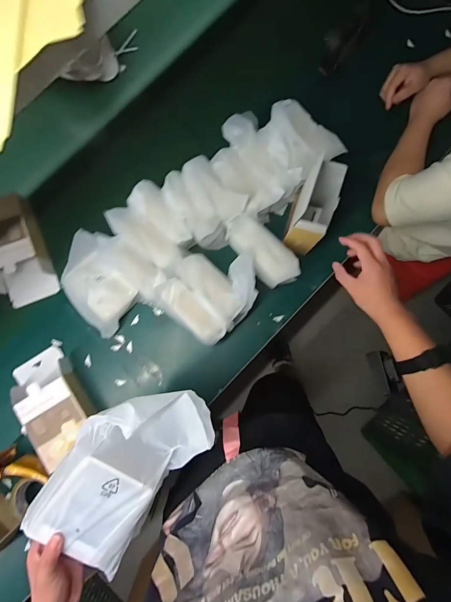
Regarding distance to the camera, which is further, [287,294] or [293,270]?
[287,294]

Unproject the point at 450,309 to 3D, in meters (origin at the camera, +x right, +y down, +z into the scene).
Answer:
(1.027, 0.037, 1.445)

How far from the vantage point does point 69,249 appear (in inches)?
27.54

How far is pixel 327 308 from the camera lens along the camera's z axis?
1424mm

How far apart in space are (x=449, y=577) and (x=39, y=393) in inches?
28.17

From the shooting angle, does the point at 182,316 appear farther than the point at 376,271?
Yes

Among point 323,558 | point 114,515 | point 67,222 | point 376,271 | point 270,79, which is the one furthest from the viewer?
point 270,79

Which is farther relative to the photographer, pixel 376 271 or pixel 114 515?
pixel 376 271

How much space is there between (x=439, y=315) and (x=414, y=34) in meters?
1.144

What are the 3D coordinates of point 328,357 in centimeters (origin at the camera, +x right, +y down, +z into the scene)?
(46.8, 25.7, 143.7)

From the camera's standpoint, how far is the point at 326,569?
25.1 centimetres

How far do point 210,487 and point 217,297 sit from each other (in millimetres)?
336

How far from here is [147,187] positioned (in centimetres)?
65.0

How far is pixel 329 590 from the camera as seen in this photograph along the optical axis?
23.9 cm

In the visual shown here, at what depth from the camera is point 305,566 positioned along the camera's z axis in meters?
0.266

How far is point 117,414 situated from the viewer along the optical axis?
0.392 metres

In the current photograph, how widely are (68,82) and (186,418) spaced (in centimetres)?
82.5

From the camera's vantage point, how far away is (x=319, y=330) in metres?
1.449

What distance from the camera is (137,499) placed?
417mm

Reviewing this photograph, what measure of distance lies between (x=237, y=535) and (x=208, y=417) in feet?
0.447

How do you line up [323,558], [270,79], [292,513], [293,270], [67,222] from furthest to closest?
[270,79] → [67,222] → [293,270] → [292,513] → [323,558]

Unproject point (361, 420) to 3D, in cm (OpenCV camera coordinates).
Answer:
(61.2, 53.7, 142.6)

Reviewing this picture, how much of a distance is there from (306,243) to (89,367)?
56.0 centimetres
